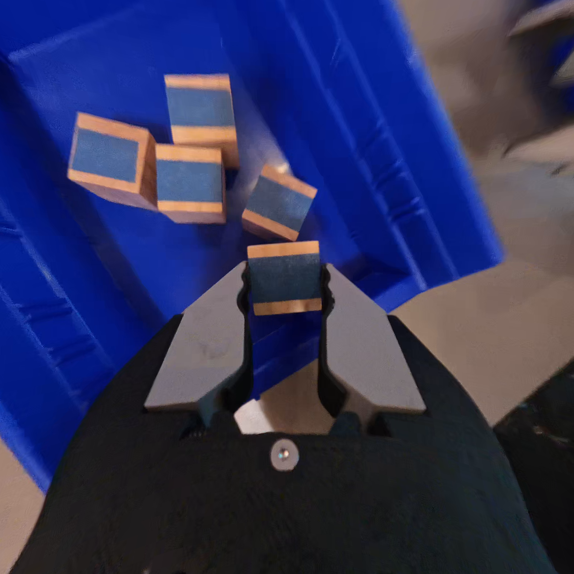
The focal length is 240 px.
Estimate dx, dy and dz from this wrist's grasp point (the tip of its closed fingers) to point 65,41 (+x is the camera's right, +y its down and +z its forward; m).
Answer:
(-0.157, -0.161, 0.019)

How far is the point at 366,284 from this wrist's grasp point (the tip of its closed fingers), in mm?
78

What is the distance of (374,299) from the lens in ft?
0.542

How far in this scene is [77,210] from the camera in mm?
175

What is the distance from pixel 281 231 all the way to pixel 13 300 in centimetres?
13.7

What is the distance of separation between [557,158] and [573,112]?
21.9cm

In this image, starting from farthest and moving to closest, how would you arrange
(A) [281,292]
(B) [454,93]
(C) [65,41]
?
(B) [454,93] > (C) [65,41] > (A) [281,292]

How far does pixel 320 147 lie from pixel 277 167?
0.037m

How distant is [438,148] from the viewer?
0.115 m

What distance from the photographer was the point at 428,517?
42 mm

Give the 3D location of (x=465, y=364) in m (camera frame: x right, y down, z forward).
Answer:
(0.173, 0.075, 0.234)

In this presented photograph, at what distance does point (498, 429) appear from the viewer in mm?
354

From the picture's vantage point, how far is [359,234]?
199 millimetres

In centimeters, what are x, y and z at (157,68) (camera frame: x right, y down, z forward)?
(-9.7, -16.5, 18.2)

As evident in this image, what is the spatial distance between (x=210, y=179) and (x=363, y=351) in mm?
136

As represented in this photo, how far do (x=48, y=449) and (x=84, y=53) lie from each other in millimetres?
251

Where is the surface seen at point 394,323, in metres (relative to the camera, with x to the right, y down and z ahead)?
(0.040, 0.014, 0.090)

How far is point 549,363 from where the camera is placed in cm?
25.0

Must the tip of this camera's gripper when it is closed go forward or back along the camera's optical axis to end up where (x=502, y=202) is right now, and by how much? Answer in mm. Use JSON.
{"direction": "forward", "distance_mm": 83}

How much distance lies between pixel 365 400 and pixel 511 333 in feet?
0.893

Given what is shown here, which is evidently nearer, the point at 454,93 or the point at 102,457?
the point at 102,457

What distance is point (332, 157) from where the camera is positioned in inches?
7.09

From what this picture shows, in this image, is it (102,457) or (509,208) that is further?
(509,208)

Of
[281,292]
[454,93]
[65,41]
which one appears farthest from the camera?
[454,93]

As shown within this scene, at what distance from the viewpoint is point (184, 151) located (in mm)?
148

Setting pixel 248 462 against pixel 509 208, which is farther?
pixel 509 208

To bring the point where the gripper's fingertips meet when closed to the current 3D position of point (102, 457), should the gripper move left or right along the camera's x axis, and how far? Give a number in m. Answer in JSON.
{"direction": "left", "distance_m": 0.040}
